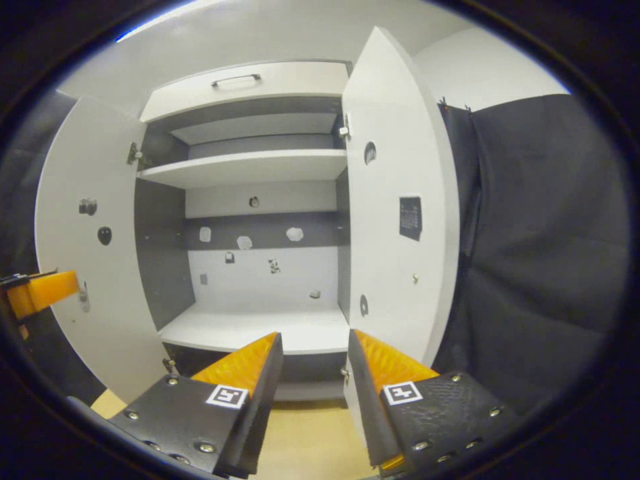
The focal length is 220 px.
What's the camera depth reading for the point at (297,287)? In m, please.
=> 0.586 metres.
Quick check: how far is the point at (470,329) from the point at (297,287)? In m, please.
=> 0.603 metres.
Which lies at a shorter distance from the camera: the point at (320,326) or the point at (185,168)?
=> The point at (185,168).
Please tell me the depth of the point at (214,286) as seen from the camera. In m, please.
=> 0.553 metres.
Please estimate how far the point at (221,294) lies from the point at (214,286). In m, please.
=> 0.033 metres.
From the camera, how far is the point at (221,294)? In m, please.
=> 0.558 metres.
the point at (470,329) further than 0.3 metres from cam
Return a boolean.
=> True
